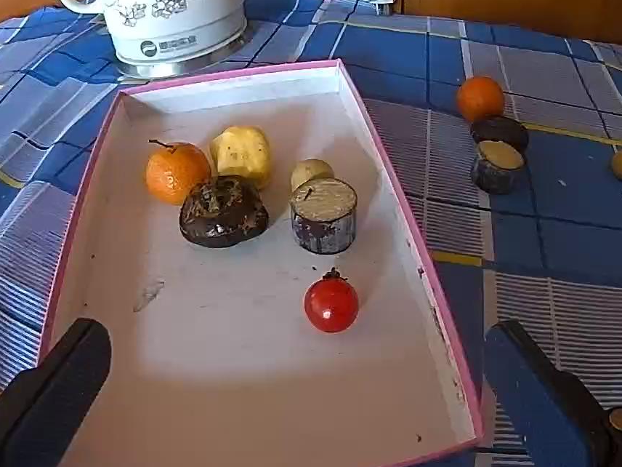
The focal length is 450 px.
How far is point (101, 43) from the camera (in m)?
0.498
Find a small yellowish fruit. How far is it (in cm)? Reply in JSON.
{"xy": [312, 174], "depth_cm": 26.4}
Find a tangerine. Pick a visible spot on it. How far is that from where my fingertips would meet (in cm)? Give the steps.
Where the fingertips would meet: at (295, 306), depth: about 13.1 cm
Tangerine: at (176, 172), depth: about 26.5 cm
Forward = object depth - fingertip depth = 26.5 - 13.1 = 13.4 cm
Right of the fingertips: about -7.2 cm
Down from the fingertips: about -4.5 cm
Straight-line distance = sqrt(forward^2 + right^2 + down^2) = sqrt(13.4^2 + (-7.2)^2 + (-4.5)^2) = 15.9 cm
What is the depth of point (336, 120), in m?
0.338
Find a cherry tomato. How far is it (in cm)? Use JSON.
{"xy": [330, 303], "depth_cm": 19.9}
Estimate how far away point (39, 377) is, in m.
0.075
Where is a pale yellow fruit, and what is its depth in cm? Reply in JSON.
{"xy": [242, 154], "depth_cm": 28.0}
